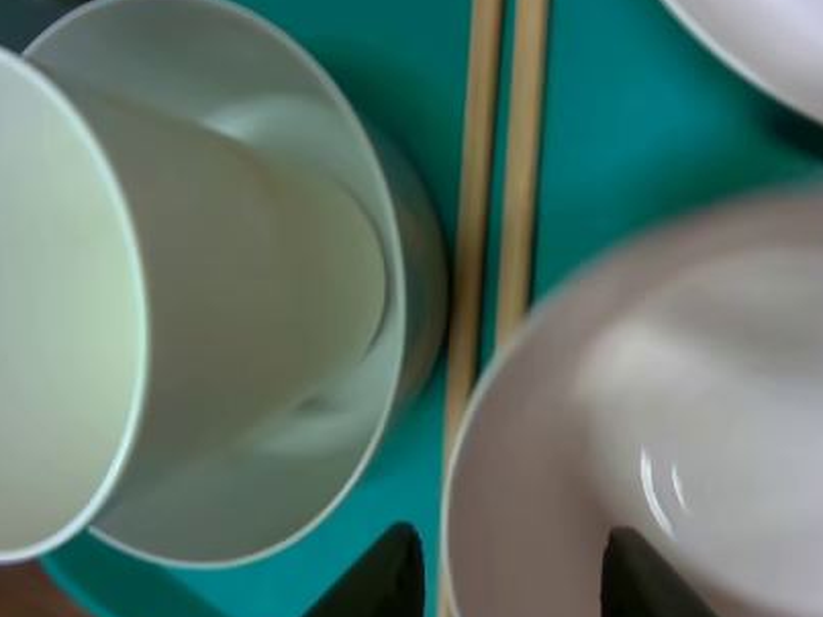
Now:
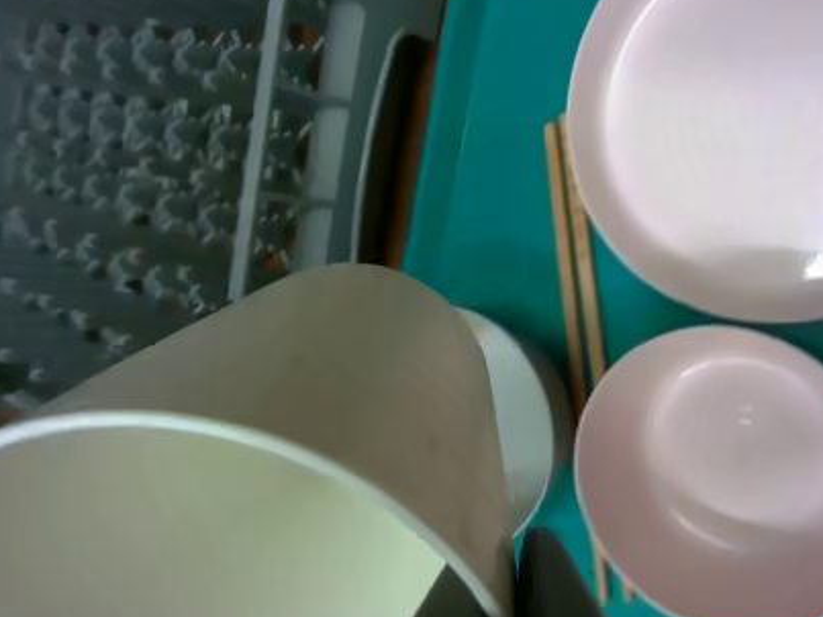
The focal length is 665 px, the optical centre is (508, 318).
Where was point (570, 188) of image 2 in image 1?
out of view
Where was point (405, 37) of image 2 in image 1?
out of view
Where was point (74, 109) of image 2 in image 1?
out of view
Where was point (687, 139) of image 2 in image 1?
out of view
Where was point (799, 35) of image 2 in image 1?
out of view
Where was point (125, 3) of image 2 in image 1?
out of view
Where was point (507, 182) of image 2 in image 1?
out of view
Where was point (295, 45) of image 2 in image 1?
out of view
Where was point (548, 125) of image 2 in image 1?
out of view
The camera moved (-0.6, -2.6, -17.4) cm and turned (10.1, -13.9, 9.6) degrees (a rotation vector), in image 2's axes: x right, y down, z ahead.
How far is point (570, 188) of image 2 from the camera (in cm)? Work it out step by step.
In image 1: out of view, so can't triangulate
Estimated depth ≈ 33.1 cm
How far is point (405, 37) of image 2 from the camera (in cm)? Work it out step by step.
In image 1: out of view, so can't triangulate
Estimated depth ≈ 36.5 cm
